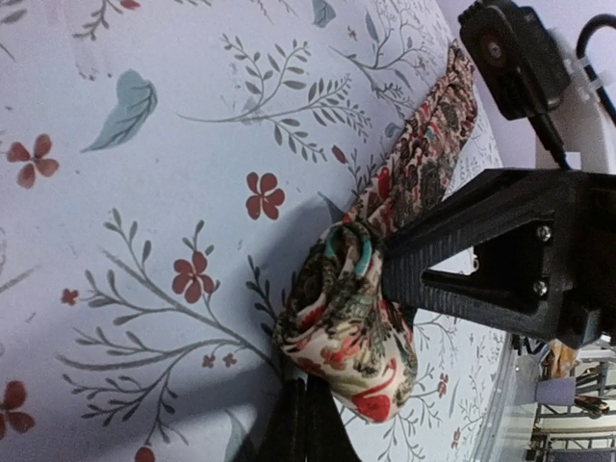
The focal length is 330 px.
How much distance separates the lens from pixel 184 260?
80 mm

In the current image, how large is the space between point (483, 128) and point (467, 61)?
4.16 inches

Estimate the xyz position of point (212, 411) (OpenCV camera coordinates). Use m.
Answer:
(-0.025, 0.050, 0.076)

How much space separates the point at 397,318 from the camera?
10.5cm

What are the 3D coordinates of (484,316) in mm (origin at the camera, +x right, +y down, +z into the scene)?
(69, 34, 110)

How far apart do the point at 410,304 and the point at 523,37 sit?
111mm

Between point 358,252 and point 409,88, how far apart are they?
17.8cm

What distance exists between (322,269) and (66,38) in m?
0.099

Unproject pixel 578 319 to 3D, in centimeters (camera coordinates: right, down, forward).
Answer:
(10.5, 3.5, 9.2)

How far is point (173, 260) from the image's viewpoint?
0.078m

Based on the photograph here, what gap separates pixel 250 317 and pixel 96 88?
76 millimetres

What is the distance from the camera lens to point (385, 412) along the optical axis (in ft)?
0.293

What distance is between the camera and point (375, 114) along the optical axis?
170mm

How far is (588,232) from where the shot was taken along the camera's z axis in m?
0.098

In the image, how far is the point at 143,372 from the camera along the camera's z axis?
66 mm

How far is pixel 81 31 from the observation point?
0.064m

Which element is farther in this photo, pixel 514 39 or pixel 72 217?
pixel 514 39

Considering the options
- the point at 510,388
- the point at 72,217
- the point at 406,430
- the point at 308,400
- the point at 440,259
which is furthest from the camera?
the point at 510,388

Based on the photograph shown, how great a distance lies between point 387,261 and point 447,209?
3.5 cm

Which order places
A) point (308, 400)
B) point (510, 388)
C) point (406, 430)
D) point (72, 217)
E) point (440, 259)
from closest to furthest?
point (72, 217), point (308, 400), point (440, 259), point (406, 430), point (510, 388)

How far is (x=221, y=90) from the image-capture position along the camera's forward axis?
0.320ft

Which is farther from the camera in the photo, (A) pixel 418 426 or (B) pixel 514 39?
(A) pixel 418 426

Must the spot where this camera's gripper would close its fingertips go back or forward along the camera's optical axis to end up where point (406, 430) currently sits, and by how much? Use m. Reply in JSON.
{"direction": "forward", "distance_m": 0.049}

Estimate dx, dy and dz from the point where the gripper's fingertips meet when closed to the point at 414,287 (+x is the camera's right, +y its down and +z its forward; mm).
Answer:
(38, -30, 17)

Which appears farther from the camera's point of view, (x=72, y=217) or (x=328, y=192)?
(x=328, y=192)

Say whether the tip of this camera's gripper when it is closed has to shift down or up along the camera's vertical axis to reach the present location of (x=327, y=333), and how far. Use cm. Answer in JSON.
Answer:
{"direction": "up", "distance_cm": 2.4}

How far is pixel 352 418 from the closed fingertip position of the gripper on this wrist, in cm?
3.8
